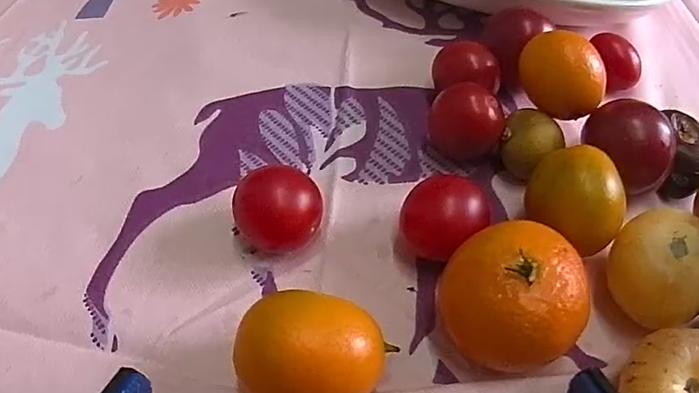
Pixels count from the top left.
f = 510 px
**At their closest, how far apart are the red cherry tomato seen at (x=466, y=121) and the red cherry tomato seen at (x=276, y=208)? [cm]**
Roughly 5 centimetres.

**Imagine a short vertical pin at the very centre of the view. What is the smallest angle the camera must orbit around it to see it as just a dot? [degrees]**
Roughly 38 deg.

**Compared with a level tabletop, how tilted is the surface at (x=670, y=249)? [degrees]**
Roughly 8 deg.

